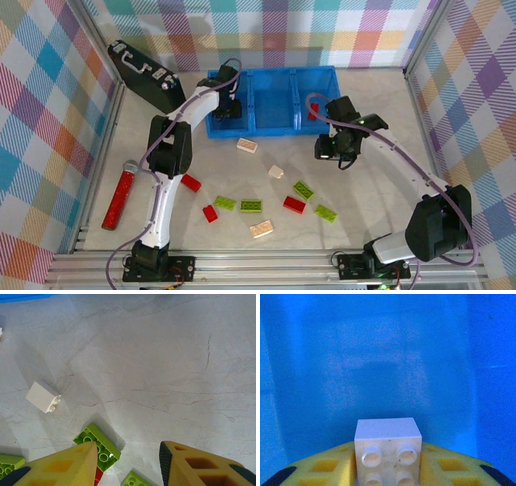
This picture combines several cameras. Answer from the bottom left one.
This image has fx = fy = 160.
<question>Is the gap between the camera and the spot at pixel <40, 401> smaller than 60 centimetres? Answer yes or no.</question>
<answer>Yes</answer>
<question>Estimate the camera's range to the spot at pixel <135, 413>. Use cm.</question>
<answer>Approximately 22.3 centimetres</answer>
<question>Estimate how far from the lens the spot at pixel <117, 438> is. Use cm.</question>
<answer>Approximately 23.4 centimetres</answer>
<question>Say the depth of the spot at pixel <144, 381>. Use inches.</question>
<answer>Approximately 8.5 inches</answer>
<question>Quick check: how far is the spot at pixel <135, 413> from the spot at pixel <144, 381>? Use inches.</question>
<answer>Approximately 1.9 inches</answer>
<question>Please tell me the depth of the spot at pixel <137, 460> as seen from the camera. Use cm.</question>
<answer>Approximately 23.4 centimetres</answer>
